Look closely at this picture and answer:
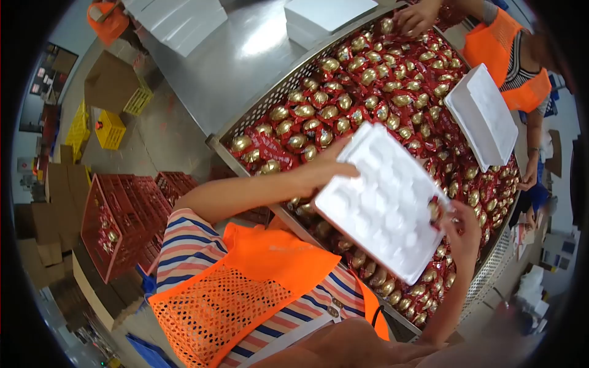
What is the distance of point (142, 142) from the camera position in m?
1.576

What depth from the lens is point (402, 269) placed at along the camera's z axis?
0.300 m

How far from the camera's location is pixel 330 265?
29.6 centimetres

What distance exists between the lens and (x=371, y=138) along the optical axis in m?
0.326

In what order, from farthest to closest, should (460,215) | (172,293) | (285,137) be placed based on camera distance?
(285,137) > (460,215) > (172,293)

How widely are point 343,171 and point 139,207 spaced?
0.847 meters

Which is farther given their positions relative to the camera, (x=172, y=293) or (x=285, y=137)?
(x=285, y=137)

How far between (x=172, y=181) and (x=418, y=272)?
128.3 centimetres

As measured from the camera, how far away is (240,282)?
0.225 meters

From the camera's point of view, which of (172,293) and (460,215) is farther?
(460,215)

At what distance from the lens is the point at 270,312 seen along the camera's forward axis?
0.183 metres

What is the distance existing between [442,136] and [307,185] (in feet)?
1.652

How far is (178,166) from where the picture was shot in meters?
1.466

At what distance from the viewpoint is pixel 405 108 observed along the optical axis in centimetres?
49.1

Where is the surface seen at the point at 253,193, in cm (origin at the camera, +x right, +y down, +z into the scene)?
(-7.5, 1.7, 31.0)

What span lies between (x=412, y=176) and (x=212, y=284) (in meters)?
0.393

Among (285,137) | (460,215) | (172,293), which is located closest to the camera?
(172,293)

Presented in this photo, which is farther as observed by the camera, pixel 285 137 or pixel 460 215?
pixel 285 137

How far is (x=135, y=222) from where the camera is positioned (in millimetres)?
535

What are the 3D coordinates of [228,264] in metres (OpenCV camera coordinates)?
(-0.106, 0.121, 0.252)

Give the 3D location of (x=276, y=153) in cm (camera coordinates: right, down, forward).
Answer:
(-5.8, -8.0, 48.6)

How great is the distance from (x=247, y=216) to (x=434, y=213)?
112.9 cm

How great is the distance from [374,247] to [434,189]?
18.5 cm
